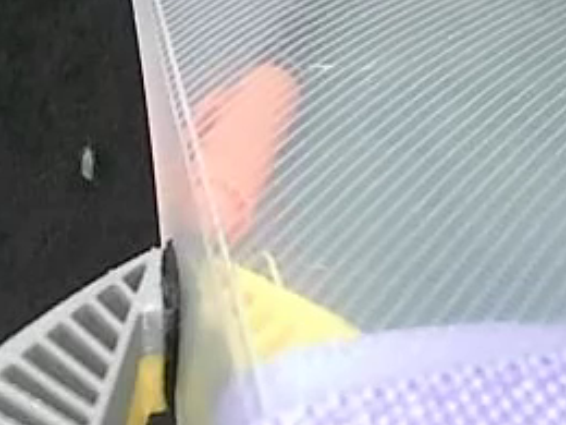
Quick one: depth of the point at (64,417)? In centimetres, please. That's 10.2 centimeters.
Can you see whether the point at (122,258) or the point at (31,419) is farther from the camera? The point at (122,258) is more distant.
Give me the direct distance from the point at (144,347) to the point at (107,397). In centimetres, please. Approximately 1.7 centimeters.
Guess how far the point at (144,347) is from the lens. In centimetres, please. It's about 12.2 centimeters away.
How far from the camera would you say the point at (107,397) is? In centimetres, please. Looks like 10.6 centimeters.
